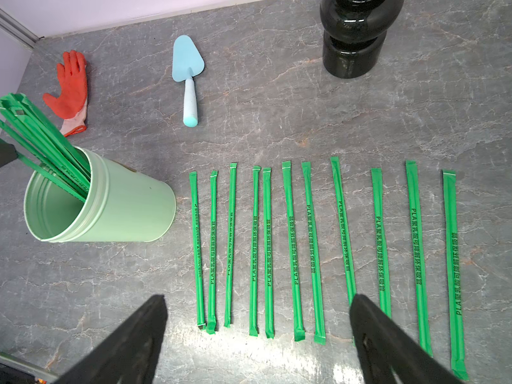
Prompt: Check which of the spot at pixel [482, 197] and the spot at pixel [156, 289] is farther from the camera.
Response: The spot at pixel [156, 289]

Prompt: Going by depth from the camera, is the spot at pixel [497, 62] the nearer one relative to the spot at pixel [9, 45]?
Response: Yes

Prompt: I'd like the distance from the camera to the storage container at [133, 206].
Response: 0.305 metres

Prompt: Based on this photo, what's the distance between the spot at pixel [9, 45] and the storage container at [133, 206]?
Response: 0.704 metres

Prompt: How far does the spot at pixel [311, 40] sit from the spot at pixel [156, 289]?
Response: 0.490 metres

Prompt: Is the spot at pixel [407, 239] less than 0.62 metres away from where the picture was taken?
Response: Yes

